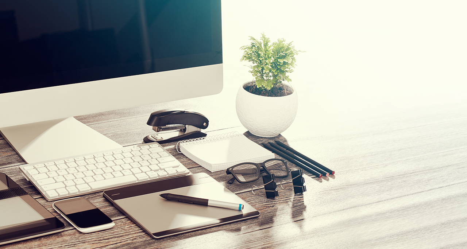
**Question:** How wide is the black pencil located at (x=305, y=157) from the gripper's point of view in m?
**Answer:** 0.006 metres

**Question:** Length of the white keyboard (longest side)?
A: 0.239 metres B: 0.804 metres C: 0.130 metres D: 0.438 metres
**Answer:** A

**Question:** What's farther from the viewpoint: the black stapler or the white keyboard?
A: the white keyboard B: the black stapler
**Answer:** B

